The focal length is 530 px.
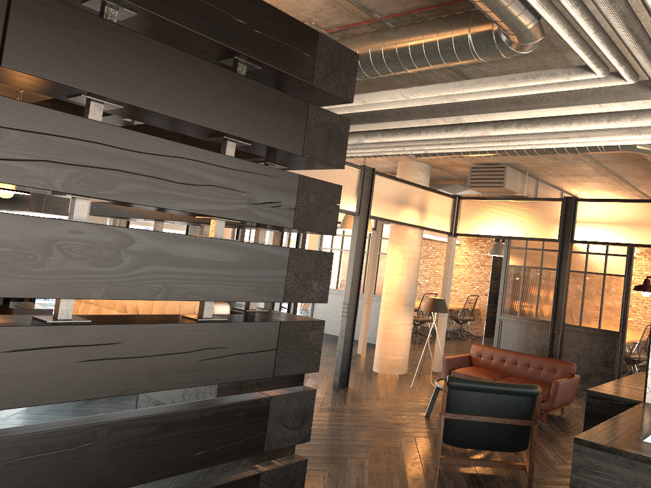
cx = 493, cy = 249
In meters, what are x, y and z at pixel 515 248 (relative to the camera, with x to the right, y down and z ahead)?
(0.37, -0.01, 8.86)

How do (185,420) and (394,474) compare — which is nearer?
(185,420)

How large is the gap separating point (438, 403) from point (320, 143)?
4.09 meters

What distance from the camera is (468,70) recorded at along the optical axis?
13.3 feet

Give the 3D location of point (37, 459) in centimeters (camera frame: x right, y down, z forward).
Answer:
(-164, 76, 191)

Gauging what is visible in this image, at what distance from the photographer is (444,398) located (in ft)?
12.6

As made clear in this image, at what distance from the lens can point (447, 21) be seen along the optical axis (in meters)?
2.96

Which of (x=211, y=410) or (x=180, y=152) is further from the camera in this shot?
(x=211, y=410)

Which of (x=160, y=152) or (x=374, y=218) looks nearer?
(x=160, y=152)

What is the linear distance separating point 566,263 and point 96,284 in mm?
5752

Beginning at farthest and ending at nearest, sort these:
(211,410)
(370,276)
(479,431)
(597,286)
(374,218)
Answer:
1. (370,276)
2. (597,286)
3. (374,218)
4. (479,431)
5. (211,410)

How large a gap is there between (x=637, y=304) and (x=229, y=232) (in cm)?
1010

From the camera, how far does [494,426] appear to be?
392 centimetres

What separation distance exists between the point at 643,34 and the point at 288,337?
2320 mm

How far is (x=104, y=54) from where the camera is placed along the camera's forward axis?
200 cm

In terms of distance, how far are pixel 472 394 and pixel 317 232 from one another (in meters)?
1.73

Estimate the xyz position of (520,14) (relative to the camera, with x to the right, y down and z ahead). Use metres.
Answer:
(0.13, -1.10, 2.47)

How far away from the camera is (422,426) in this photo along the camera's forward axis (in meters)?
5.25

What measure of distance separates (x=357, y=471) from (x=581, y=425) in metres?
2.83

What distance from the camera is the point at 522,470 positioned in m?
4.32

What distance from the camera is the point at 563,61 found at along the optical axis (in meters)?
3.71

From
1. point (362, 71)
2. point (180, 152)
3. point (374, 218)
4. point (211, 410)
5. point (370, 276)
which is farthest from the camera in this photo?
point (370, 276)

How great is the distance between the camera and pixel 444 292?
8.18 m
